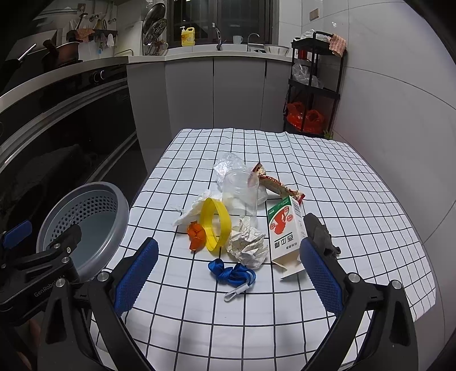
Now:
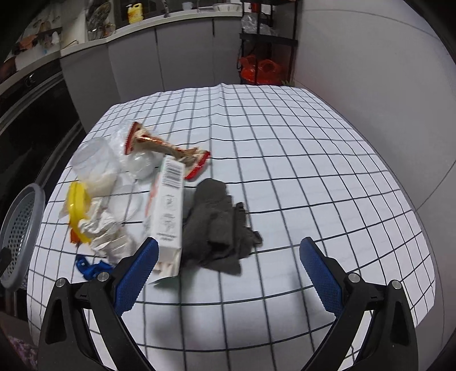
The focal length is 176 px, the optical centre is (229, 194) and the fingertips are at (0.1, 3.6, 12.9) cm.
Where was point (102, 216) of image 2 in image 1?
[251, 230]
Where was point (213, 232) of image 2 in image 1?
[326, 243]
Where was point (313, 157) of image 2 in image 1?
[359, 203]
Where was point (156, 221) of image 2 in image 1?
[299, 235]
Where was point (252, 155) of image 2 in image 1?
[324, 199]
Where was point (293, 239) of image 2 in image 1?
[353, 253]
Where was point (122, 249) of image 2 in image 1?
[262, 255]
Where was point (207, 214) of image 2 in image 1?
[322, 234]
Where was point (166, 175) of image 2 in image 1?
[294, 207]
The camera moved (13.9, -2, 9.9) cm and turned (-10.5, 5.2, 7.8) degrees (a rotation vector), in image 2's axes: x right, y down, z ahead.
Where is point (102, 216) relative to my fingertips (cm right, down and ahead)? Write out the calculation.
Match in image 1: (251, 230)
Lens distortion: too large to triangulate
Depth by eye ≈ 14.0 cm
Right of the camera ≈ -12.6 cm
Down from the camera ≈ 2.2 cm
Offset = (right, down, depth) - fingertips = (-12.6, 2.2, 14.0) - (0.1, 3.6, 12.9) = (-12.7, -1.4, 1.1) cm
If I closed now, would that point be between the fingertips? no
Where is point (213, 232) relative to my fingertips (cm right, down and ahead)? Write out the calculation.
Match in image 1: (326, 243)
Lens distortion: too large to triangulate
Depth by eye ≈ 14.1 cm
Right of the camera = (x - centre x) × depth / focal length = (213 - 229) × 14.1 / 176 = -1.3 cm
Down from the camera = (y - centre y) × depth / focal length = (232 - 194) × 14.1 / 176 = 3.0 cm
Offset = (right, down, depth) - fingertips = (-1.3, 3.0, 14.1) - (0.1, 3.6, 12.9) = (-1.4, -0.6, 1.2) cm
If I closed now, would that point be between the fingertips? maybe
